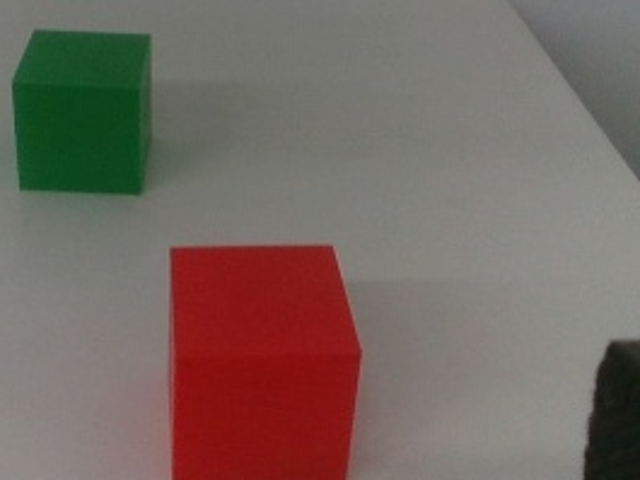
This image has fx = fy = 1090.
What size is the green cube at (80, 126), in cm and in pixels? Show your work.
Physical size ≈ 7.0 cm
Edges: (78, 192), (85, 31)
Size in pixels = √((85 − 78)² + (192 − 31)²) = 161 px
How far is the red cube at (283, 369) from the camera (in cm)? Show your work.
Physical size ≈ 5.0 cm
Edges: (170, 369), (358, 369)
Size in pixels = 358 − 170 = 188 px
Distance from the camera = focal length × physical size ÷ size in pixels = 1090 × 5.0 ÷ 188 = 29.0 cm
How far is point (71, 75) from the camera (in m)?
0.430
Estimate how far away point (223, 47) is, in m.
0.577
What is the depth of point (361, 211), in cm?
43.9
